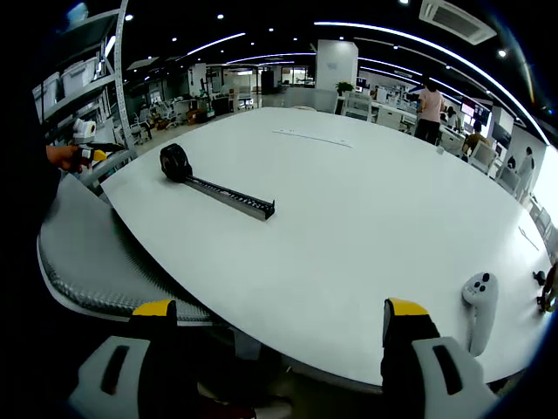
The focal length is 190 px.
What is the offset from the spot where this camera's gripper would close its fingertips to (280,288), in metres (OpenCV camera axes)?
(-0.006, 0.023, 0.079)

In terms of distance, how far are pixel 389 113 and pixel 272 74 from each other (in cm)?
463.8

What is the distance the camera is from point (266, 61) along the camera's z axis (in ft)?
15.536

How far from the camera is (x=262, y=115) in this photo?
0.921m

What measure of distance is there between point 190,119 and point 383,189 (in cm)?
510.8

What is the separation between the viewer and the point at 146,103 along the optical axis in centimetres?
381.2

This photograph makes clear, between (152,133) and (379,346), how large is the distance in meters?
5.706

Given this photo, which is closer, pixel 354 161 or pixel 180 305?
pixel 180 305

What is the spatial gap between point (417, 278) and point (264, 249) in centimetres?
22.6

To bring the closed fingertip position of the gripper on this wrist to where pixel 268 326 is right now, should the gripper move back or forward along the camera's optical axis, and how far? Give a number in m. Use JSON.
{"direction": "forward", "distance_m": 0.044}

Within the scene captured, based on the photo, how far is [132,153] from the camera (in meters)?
0.841

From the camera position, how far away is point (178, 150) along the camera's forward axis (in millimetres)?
356

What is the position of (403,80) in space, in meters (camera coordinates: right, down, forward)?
(3.821, -4.264, 3.682)

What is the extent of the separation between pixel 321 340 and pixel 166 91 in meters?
6.739

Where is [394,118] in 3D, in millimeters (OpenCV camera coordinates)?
(1878, -1630, 2353)

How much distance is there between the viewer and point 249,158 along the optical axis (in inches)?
18.44

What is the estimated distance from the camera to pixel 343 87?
9.621 feet

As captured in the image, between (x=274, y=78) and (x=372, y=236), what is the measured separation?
680.1 cm

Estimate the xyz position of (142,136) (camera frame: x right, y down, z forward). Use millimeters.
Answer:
(-3561, -2019, 3385)

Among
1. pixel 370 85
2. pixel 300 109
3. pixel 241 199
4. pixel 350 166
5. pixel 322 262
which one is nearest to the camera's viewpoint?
pixel 322 262

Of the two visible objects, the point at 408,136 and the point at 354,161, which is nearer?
the point at 354,161

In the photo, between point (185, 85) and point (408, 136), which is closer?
point (408, 136)

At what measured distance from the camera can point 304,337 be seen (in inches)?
6.27

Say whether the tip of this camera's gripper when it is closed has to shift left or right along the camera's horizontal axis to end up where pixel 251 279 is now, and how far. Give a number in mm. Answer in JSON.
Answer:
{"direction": "left", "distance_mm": 41}

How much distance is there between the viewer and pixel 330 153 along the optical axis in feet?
1.644

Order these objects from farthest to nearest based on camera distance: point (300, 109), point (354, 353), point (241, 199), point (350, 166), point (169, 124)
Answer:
point (169, 124)
point (300, 109)
point (350, 166)
point (241, 199)
point (354, 353)

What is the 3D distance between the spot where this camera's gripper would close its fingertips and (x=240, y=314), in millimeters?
86
